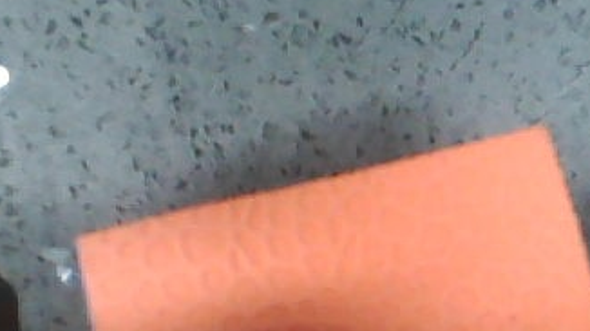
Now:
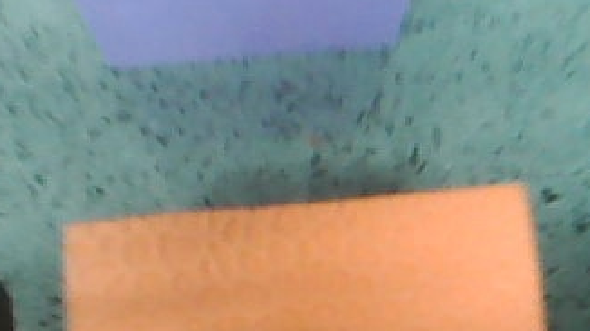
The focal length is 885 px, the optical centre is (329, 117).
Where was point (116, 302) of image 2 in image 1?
moved
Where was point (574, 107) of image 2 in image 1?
out of view
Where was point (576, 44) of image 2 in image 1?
out of view
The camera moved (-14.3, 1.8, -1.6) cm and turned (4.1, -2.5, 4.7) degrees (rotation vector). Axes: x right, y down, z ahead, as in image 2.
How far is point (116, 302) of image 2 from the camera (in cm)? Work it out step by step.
Match in image 1: it moved, so can't triangulate
Depth by eye ≈ 11.0 cm
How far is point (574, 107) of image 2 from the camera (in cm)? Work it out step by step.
Match in image 1: out of view, so can't triangulate
Depth by eye ≈ 18.2 cm
